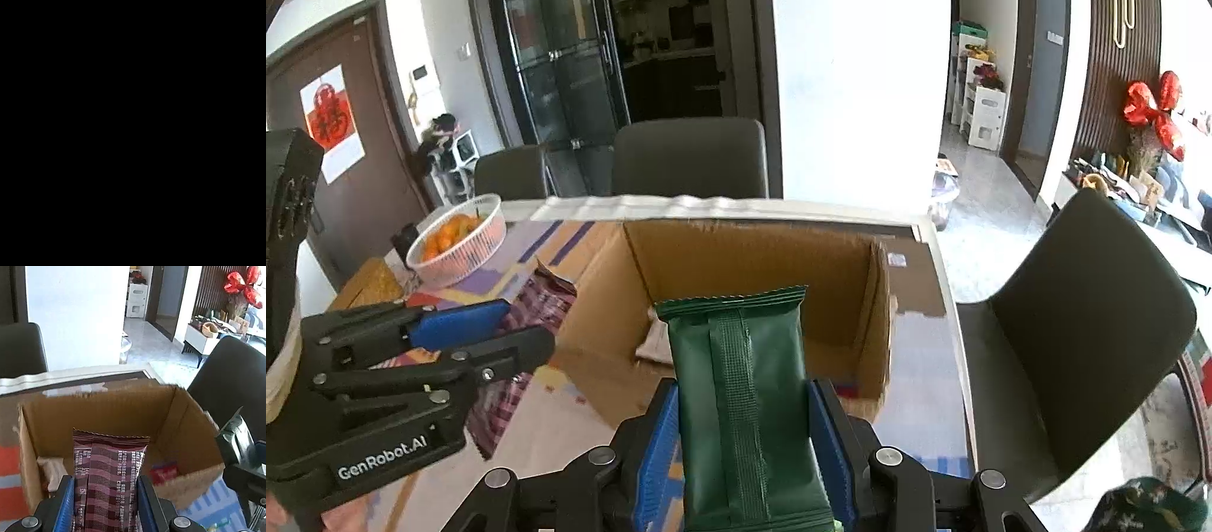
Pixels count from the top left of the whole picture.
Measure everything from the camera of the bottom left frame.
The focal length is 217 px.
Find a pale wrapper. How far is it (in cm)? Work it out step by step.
Location: (53, 468)
Edges: (44, 475), (64, 467)
Apparent size = √((64 - 44)² + (475 - 467)²) = 22 px
Actual size ≈ 3.4 cm
Distance from the camera = focal length × actual size / apparent size = 217 × 3.4 / 22 = 33.5 cm
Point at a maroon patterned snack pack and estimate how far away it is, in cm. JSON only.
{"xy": [106, 512], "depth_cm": 11.0}
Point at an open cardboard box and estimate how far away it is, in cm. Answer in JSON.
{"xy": [118, 413], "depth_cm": 32.2}
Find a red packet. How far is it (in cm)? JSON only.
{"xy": [164, 473], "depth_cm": 33.9}
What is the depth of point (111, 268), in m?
1.019
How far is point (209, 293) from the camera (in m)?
1.930
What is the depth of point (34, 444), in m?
0.322
